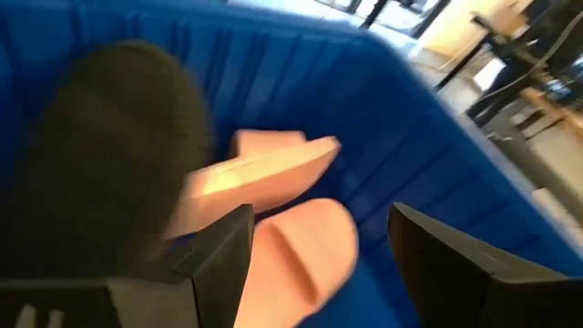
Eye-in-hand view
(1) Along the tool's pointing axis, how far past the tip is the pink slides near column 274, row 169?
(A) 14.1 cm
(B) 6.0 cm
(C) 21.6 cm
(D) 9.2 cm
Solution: (A)
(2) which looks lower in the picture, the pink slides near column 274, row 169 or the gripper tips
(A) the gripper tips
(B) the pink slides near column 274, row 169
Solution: (A)
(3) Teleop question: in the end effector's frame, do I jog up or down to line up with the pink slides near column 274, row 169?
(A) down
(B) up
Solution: (A)
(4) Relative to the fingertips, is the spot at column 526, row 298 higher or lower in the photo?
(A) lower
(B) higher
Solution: (A)
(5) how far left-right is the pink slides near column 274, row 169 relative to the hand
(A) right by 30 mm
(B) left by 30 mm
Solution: (B)
